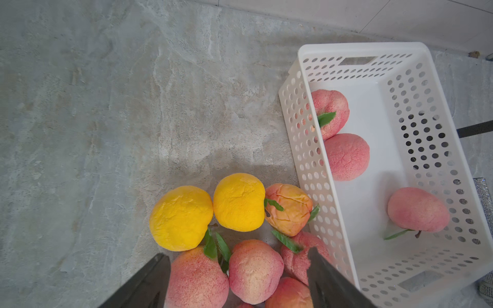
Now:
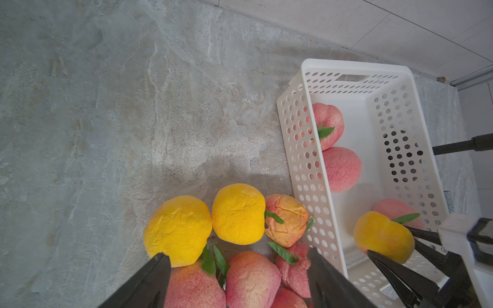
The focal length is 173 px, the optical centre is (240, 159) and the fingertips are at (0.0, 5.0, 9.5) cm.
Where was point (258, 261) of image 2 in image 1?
[259, 247]
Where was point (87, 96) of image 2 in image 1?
[101, 100]
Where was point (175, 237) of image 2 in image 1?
[176, 221]
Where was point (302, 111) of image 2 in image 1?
[302, 98]
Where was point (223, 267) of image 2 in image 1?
[225, 254]
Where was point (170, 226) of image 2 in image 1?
[171, 212]
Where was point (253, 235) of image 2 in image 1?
[252, 221]
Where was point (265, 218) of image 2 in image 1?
[266, 206]
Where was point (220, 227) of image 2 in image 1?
[220, 214]
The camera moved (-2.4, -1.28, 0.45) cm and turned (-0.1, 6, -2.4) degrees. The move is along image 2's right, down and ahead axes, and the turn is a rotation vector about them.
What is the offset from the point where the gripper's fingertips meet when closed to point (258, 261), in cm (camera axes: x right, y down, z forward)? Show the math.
In image 1: (259, 247)
Lens distortion: small
Without the rotation = (259, 247) rotated by (0.1, -6, 2.4) degrees = (237, 247)
Shift in x = 237 - 258 = -21 px
Pixels from centre = 237 - 240 = -3 px
Depth = (focal length × move right - pixels from centre × move ahead) / shift = (173 × (-2.4) - (-3) × 0.45) / (-21) = (-415.2 - (-1.35)) / (-21) = -413.85 / (-21) = 19.7 cm
Right of the camera ≈ 2.0 cm
Down from the camera ≈ 10.9 cm
From the fingertips = (right, down, depth) - fingertips = (2.0, 10.9, 19.7) - (0.0, 5.0, 9.5) = (2.0, 5.9, 10.2) cm
Would the fingertips close on that exact spot? no
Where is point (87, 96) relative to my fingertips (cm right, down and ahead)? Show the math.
In image 1: (101, 100)
Lens distortion: small
Without the rotation = (101, 100) rotated by (0.1, -6, 2.4) degrees = (71, 87)
Shift in x = 71 - 87 = -16 px
Pixels from centre = 71 - 240 = -169 px
Depth = (focal length × move right - pixels from centre × move ahead) / shift = (173 × (-2.4) - (-169) × 0.45) / (-16) = (-415.2 - (-76.05)) / (-16) = -339.15 / (-16) = 21.2 cm
Right of the camera ≈ -18.9 cm
Down from the camera ≈ -7.3 cm
From the fingertips = (right, down, depth) - fingertips = (-18.9, -7.3, 21.2) - (0.0, 5.0, 9.5) = (-18.9, -12.3, 11.7) cm
Would the fingertips close on that exact spot? no
